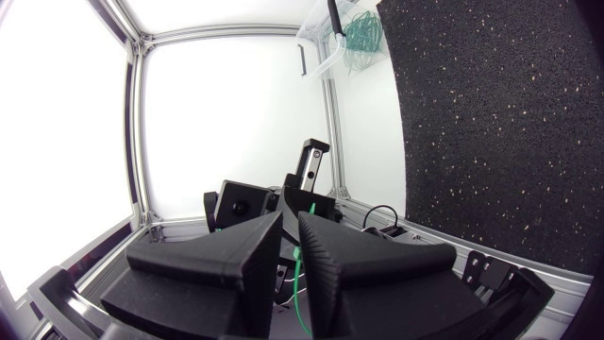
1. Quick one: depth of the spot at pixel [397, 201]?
Around 53.1 cm
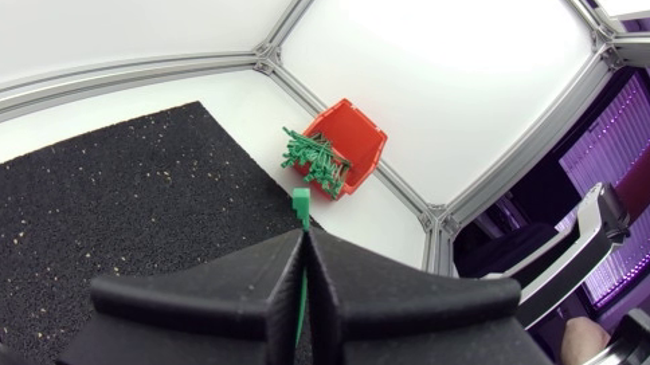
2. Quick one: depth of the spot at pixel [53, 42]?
Around 26.4 cm
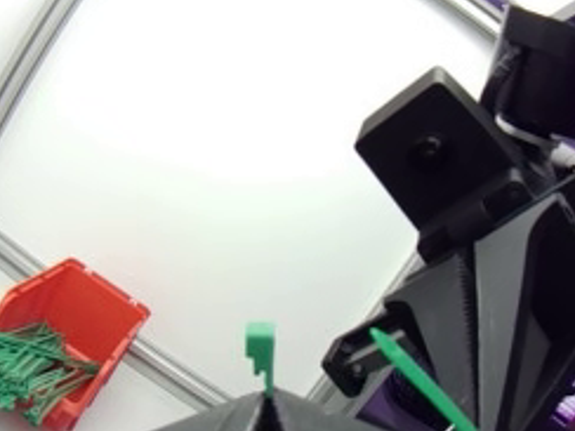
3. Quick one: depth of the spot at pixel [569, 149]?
Around 23.7 cm
